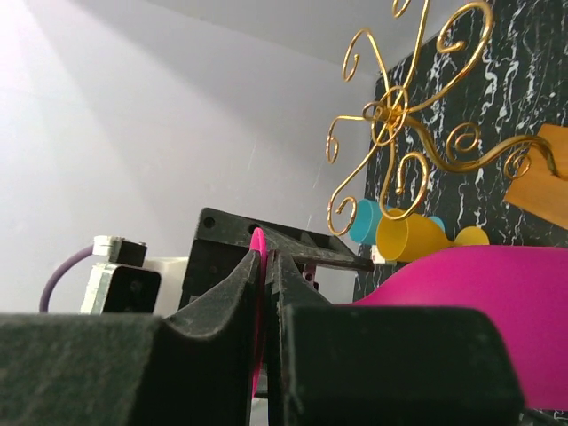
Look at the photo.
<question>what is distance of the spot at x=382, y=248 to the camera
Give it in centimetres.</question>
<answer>57.0 cm.</answer>
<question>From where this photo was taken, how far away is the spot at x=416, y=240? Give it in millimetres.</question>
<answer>516 mm.</answer>
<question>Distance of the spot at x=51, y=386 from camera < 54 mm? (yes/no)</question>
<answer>Yes.</answer>
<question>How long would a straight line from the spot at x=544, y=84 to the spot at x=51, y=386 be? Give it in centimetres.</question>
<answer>67.8 cm.</answer>
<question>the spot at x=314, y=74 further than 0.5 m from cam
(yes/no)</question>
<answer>Yes.</answer>
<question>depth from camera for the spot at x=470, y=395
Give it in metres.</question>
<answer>0.029 m.</answer>
